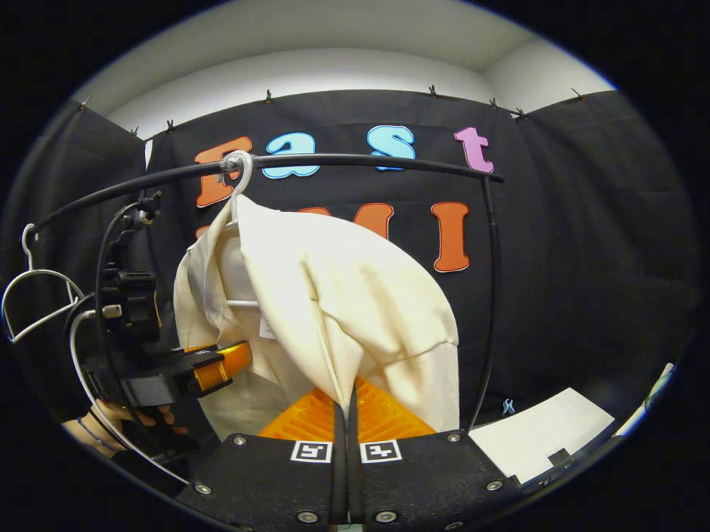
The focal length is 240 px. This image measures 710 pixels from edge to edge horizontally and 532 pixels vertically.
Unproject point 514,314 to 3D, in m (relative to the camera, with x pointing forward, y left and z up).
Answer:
(0.920, -0.773, -0.258)

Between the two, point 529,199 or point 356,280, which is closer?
point 356,280

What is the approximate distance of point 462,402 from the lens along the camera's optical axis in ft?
3.14

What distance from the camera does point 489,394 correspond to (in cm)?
96.2

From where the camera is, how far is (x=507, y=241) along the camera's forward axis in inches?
34.78

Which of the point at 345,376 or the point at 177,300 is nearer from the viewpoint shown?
the point at 345,376

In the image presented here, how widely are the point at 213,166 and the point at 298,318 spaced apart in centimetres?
22.0

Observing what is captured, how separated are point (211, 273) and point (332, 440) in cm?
22.0

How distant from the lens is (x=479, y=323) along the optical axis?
0.92 metres

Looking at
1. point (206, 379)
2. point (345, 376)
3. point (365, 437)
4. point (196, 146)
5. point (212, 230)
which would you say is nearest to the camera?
point (365, 437)

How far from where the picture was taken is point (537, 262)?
2.957 feet

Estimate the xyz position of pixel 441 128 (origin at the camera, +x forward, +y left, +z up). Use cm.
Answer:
(82.9, -39.7, 69.7)

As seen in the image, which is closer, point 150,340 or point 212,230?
point 150,340

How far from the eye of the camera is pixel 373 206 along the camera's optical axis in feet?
2.75

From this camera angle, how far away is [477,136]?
32.85 inches

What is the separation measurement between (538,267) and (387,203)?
0.84 m

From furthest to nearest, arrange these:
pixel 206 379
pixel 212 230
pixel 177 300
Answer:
pixel 177 300
pixel 212 230
pixel 206 379

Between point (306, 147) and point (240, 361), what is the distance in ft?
2.97

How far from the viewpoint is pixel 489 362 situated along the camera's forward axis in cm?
39.2

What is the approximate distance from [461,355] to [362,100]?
1.39m

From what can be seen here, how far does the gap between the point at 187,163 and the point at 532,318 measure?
6.260ft

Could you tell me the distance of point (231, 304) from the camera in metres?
0.22

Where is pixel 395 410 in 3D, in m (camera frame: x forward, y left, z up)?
(0.097, -0.022, -0.083)
